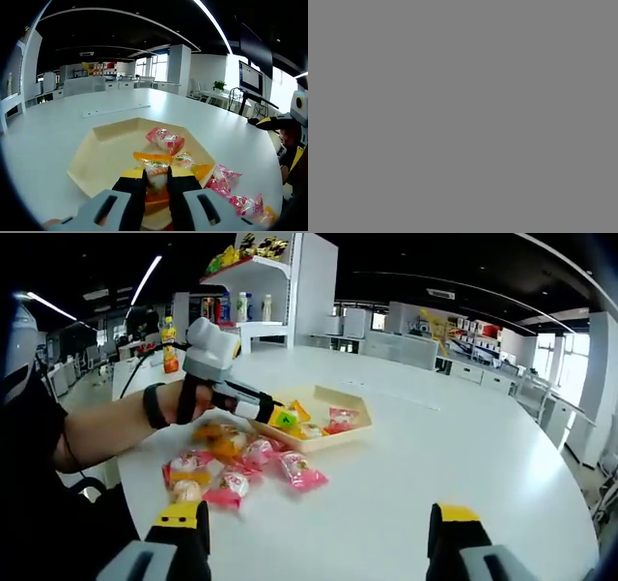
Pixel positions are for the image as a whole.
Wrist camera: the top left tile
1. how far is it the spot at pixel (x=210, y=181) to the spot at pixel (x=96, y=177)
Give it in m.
0.153
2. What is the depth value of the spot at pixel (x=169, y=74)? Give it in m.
4.013
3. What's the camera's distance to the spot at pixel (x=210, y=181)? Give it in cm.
10.1
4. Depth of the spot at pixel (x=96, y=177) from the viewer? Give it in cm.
9.9
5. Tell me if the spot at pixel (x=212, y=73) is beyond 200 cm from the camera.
yes
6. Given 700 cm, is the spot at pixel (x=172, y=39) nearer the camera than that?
yes
